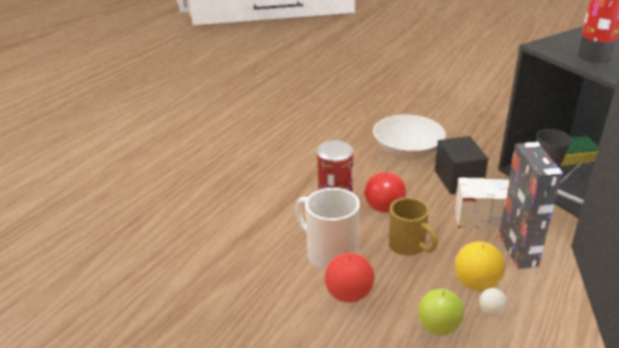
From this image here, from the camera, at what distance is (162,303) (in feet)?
3.136

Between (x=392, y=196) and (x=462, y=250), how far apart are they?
194 mm

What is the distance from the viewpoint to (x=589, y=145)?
1.235m

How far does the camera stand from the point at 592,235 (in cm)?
81.3

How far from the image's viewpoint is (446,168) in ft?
3.845

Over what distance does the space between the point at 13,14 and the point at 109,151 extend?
100.0 centimetres

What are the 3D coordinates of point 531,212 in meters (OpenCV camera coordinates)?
(0.354, 0.061, 0.912)

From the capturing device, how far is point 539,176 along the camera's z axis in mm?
874

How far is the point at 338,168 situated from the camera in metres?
1.078

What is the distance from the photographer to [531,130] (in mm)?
1227

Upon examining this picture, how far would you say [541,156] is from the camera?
0.916 m

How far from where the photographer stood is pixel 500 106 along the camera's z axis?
4.886 feet

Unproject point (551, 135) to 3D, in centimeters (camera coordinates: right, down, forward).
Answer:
(51.3, -8.4, 121.1)

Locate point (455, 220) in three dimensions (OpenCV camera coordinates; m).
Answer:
(0.275, 0.087, 1.099)
